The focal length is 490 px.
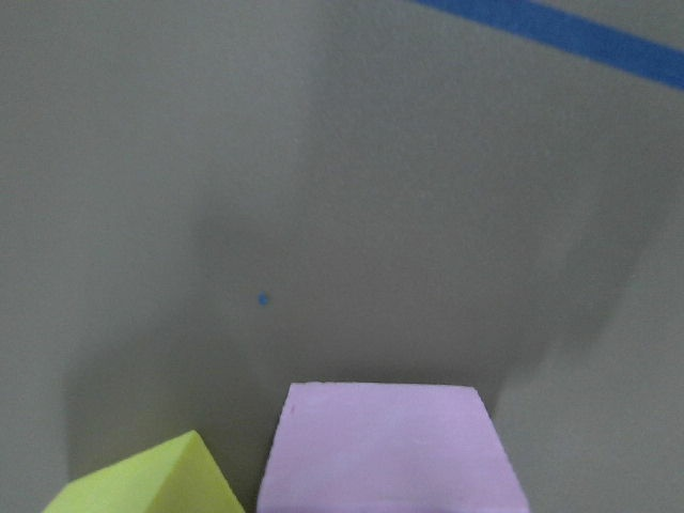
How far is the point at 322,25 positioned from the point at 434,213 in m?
0.072

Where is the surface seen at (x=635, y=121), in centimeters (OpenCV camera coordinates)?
(9.6, -4.4, 16.1)

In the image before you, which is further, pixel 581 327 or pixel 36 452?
pixel 36 452

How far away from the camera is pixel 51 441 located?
198 millimetres

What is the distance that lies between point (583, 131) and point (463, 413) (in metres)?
0.100

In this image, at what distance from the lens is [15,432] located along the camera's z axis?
19.7cm

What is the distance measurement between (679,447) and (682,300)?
0.058 m

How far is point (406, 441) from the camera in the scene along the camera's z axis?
141 millimetres

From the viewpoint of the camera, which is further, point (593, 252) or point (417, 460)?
point (593, 252)

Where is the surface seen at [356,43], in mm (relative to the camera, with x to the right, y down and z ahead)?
(5, -69, 160)

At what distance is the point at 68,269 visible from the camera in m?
0.182

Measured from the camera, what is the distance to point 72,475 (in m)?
0.199

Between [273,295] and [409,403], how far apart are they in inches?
2.41

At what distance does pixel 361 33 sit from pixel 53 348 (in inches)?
6.37

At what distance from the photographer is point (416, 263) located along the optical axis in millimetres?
175

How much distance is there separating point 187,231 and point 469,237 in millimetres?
100

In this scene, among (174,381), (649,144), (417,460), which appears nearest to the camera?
(417,460)

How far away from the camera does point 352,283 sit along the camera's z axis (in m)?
0.178

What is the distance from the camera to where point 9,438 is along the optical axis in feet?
0.650

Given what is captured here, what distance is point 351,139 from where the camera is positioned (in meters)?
0.167

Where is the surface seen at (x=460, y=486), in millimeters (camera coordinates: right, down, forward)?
(30, 58, 124)

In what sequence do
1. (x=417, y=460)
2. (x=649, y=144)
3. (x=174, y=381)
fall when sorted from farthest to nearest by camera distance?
1. (x=174, y=381)
2. (x=649, y=144)
3. (x=417, y=460)

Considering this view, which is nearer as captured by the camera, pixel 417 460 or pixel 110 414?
pixel 417 460
